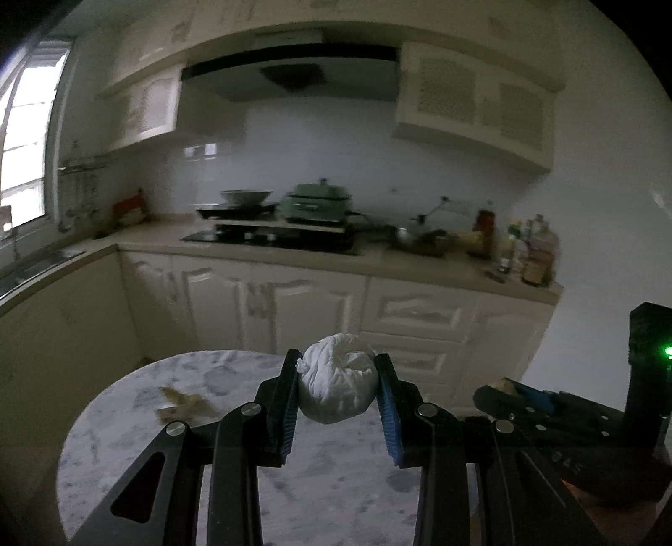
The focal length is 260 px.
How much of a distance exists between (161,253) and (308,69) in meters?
1.019

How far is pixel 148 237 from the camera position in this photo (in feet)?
3.257

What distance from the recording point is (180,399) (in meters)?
0.312

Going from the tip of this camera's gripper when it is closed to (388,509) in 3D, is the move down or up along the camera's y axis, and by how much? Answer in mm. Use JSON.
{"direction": "down", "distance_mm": 201}

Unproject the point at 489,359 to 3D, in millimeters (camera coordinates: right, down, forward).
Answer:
(594, 258, 899)

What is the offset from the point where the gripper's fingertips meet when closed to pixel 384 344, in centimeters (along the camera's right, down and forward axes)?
(16.9, 14.7, 80.1)

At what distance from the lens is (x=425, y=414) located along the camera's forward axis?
0.258 feet

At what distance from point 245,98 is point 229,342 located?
52.74 inches

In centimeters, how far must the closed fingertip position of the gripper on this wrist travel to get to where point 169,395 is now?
31.8

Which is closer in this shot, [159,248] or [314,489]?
[314,489]

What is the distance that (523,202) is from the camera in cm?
113.8

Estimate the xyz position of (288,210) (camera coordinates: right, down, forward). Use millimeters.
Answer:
(-171, -298, 922)

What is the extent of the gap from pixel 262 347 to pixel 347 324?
35.6cm

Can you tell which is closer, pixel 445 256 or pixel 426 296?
pixel 426 296

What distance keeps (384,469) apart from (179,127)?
1.571 metres

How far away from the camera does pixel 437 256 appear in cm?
100.0

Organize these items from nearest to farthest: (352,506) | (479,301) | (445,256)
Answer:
(352,506)
(479,301)
(445,256)

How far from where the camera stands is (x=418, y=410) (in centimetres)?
8.0

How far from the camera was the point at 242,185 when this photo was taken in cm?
136.4

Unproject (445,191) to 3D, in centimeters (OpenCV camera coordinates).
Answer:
(55.6, -51.7, 121.8)

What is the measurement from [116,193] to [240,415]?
2.063 m

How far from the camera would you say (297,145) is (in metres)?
1.249

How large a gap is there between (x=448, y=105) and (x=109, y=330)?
1.824 m

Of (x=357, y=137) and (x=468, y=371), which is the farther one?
(x=357, y=137)

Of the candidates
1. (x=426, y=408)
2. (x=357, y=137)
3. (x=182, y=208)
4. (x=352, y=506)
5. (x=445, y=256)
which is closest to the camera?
(x=426, y=408)

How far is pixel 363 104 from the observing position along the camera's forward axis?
1122 mm

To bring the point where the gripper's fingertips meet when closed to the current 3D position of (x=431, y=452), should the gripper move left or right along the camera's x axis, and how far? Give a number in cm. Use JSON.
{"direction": "right", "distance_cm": 2.8}
